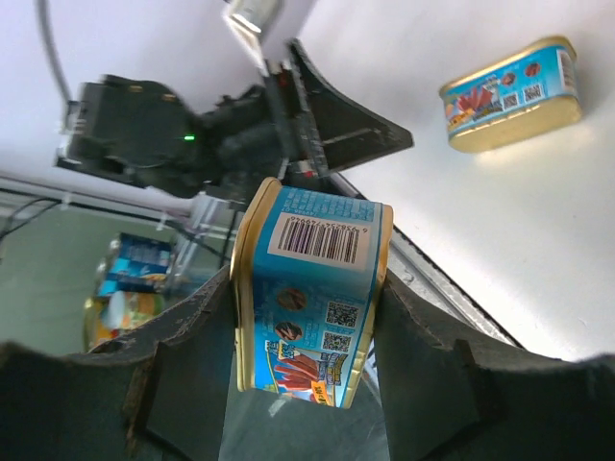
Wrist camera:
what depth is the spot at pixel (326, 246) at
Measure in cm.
Around 12.6 centimeters.

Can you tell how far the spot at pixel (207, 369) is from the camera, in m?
Around 0.094 meters.

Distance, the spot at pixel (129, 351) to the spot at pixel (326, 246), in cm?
Around 7.1 centimeters.

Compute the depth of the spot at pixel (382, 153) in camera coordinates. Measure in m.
Around 0.301 meters.

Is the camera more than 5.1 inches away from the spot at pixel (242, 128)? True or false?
True.

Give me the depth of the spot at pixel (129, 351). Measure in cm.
Around 7.0 centimeters.

